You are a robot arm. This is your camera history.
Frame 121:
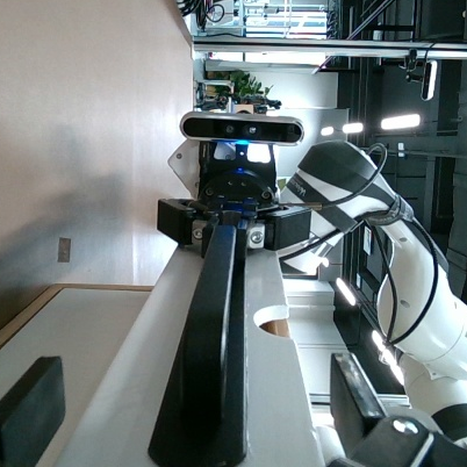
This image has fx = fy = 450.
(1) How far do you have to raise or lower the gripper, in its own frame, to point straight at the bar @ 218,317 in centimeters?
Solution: up 2.0 centimetres
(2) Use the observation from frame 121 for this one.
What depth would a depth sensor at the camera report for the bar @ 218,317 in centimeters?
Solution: around 15.5 centimetres
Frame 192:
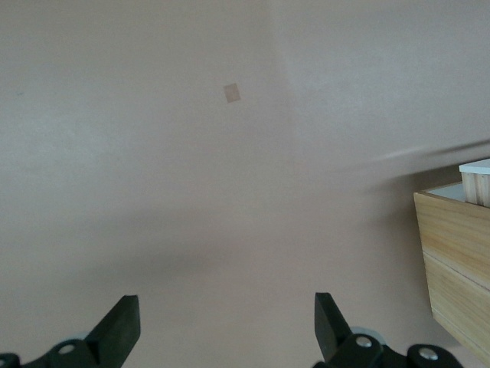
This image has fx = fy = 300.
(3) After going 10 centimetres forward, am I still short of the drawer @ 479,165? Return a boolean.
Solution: true
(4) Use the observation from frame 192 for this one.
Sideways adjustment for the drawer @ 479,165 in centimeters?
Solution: right 32.8 centimetres
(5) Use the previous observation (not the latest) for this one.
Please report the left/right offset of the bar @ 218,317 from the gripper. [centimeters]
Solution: right 0.7 centimetres
